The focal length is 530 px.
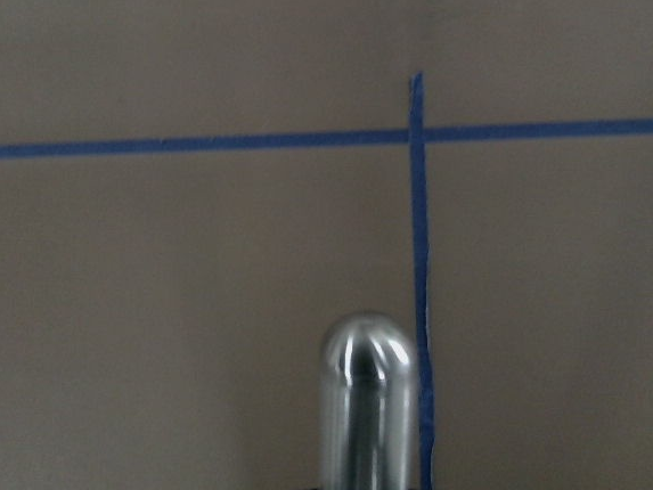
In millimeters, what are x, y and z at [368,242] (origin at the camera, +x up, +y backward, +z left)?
(2, -351, -28)

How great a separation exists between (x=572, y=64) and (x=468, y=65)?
6.8 centimetres

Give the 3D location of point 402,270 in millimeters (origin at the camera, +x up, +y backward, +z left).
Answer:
(-17, -348, -50)

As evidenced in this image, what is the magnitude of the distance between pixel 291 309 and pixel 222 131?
0.131 m

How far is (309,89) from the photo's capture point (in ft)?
1.190

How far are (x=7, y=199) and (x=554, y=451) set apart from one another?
1.328ft

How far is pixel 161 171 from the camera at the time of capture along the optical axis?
36.7 centimetres

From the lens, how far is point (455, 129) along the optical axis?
352mm

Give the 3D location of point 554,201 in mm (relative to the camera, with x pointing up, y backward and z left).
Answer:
(29, -344, -148)

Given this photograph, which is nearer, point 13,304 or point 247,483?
point 247,483

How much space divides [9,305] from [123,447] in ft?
0.416

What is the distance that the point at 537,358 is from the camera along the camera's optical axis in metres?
0.337

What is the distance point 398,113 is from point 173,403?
24.5 centimetres

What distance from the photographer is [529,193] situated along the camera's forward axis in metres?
0.346

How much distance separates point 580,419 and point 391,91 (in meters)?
0.244

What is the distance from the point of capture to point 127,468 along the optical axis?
1.157 feet

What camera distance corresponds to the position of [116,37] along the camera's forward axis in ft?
1.240

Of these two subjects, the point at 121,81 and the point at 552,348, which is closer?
the point at 552,348

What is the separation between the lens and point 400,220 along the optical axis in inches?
13.81

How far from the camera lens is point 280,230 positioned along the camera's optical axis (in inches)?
14.05
